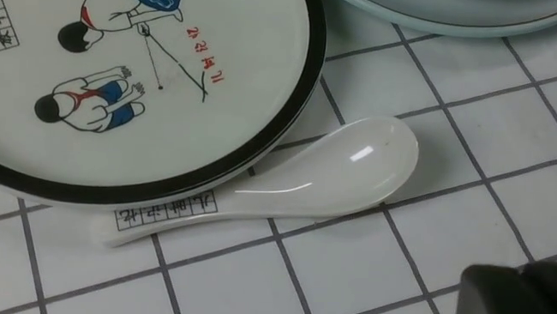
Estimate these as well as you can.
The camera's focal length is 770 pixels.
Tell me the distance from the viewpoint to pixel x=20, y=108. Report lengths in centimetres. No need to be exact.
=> About 33 cm
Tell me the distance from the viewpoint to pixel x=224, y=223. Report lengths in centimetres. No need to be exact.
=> About 32 cm
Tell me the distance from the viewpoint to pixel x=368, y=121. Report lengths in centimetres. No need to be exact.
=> About 32 cm
